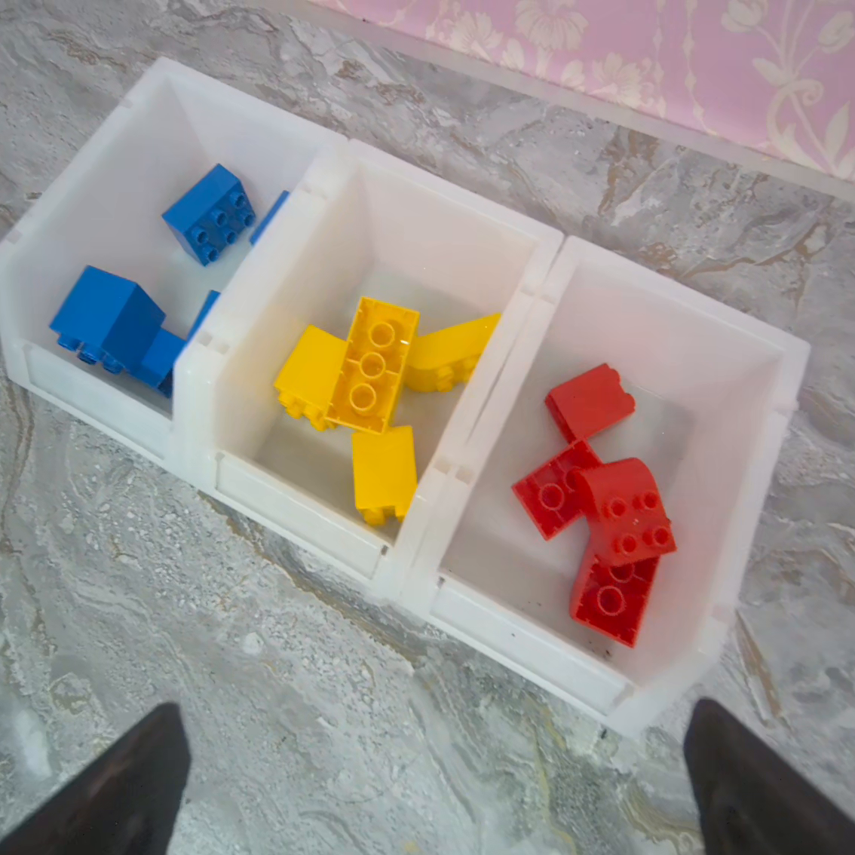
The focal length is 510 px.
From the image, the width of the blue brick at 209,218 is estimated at 4.9cm.
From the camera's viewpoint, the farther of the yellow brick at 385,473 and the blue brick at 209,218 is the blue brick.
